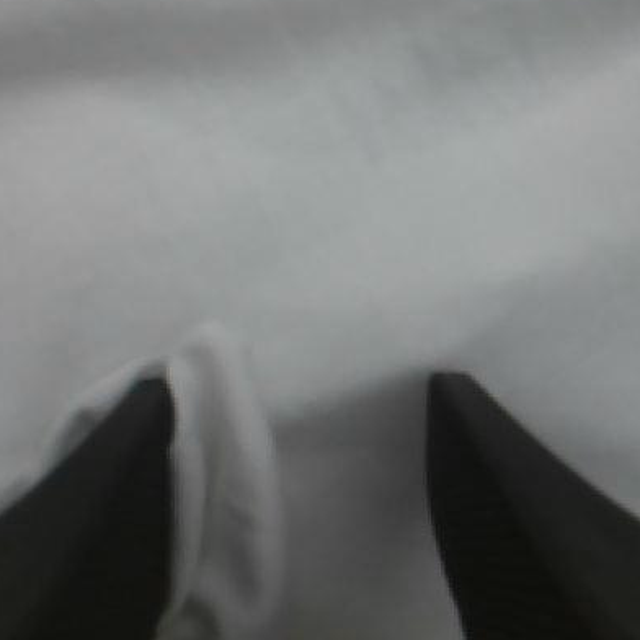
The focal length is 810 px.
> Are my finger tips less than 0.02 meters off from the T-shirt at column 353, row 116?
No.
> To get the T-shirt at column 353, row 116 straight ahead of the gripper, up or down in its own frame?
Up.
